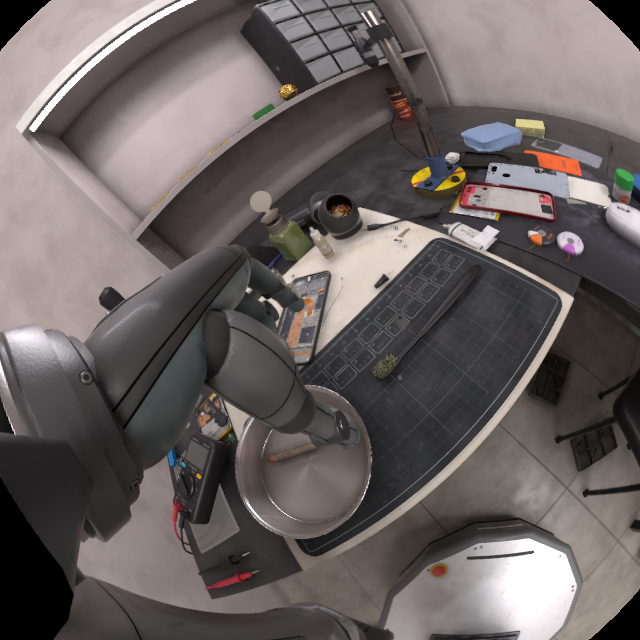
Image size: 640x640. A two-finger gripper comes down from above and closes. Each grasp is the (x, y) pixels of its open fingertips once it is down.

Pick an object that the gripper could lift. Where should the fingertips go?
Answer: [[426, 312], [443, 325]]

